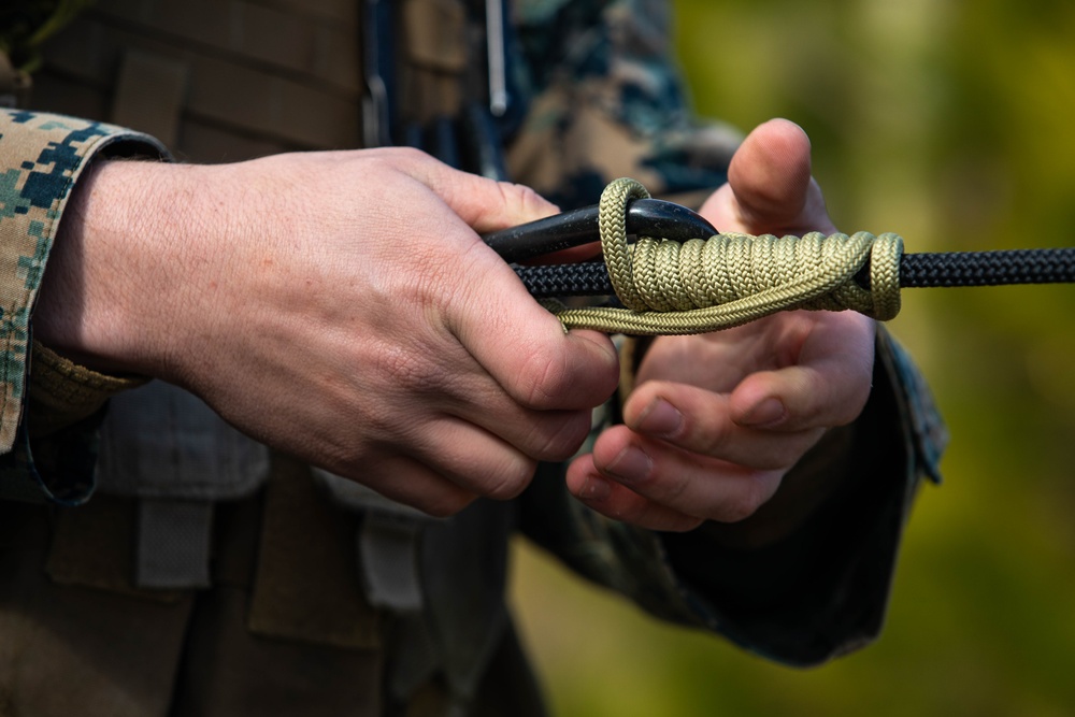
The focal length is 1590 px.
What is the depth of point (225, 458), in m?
0.63
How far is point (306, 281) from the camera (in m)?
0.50
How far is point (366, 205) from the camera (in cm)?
50.2
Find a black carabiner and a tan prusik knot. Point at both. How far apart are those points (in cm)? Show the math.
Black carabiner: pixel (587, 229), depth ≈ 51.0 cm
Tan prusik knot: pixel (731, 275), depth ≈ 49.4 cm
Gap across the image ≈ 4.7 cm
Depth gap = 51.0 − 49.4 = 1.6 cm
Total distance = √(gap across the image² + depth gap²) = √(4.7² + 1.6²) = 5.0 cm
